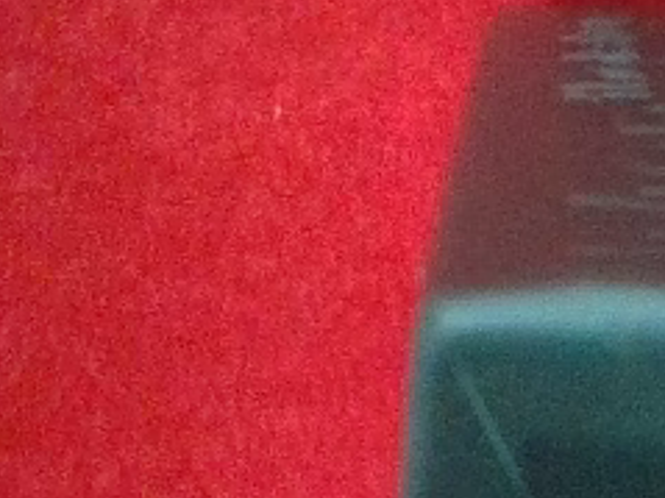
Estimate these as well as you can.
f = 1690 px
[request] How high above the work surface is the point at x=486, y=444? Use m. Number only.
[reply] 0.123
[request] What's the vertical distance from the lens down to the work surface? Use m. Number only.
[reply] 0.219
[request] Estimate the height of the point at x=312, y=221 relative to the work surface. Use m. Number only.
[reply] 0.000
